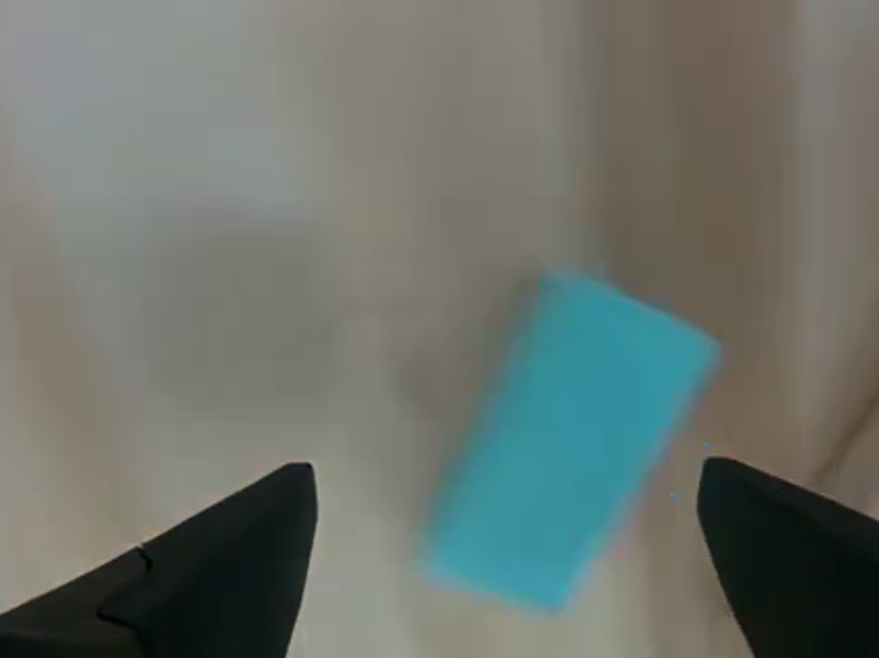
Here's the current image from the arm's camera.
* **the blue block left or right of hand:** Right
